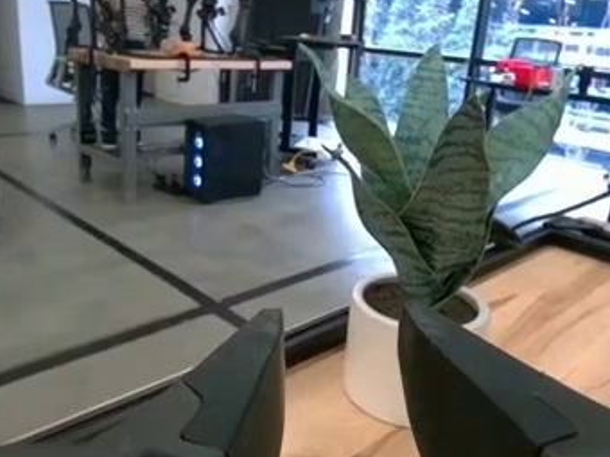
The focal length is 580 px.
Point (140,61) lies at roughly 3.0 m from the camera.
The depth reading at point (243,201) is 3.7 m.
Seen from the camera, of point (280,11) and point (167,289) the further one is point (280,11).
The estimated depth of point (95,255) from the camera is 2.8 m.
